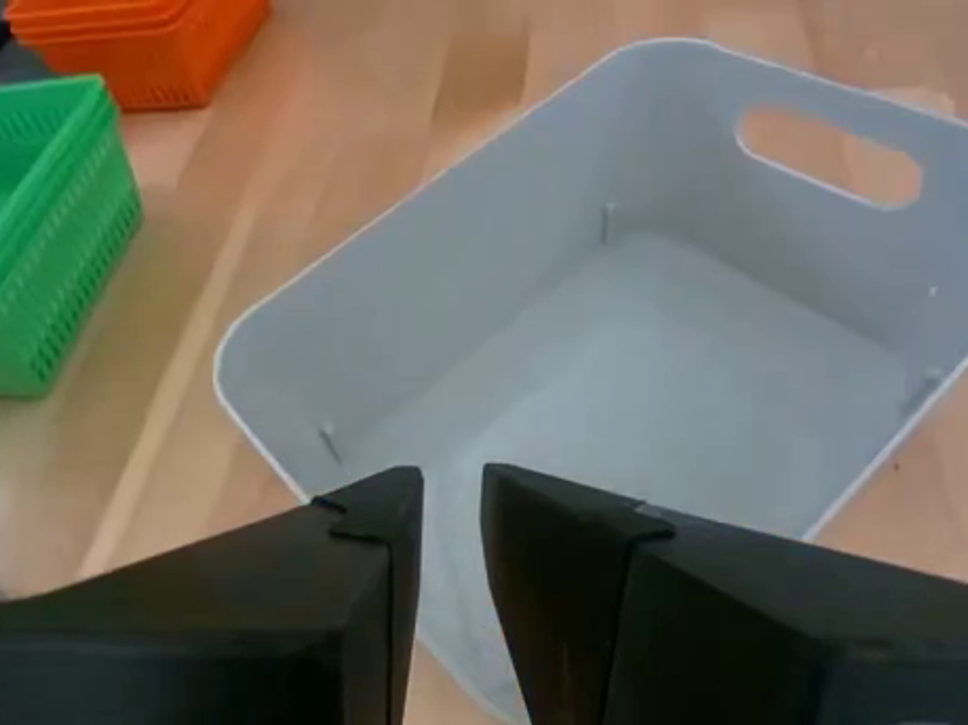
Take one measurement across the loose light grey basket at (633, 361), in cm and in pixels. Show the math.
Real size ≈ 16.2 cm
Opposite edges: (524, 118), (818, 527)
Size in the image = √((818 - 524)² + (527 - 118)²) = 504 px
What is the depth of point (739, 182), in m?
0.251
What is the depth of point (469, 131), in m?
0.367
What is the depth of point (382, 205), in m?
0.345
